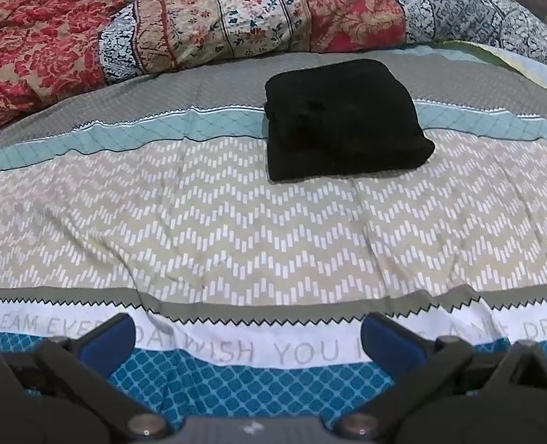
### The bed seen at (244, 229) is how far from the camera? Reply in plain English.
Around 0.374 m.

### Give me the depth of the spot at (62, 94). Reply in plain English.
Around 0.623 m.

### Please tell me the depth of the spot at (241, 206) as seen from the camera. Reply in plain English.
It's about 0.395 m away.

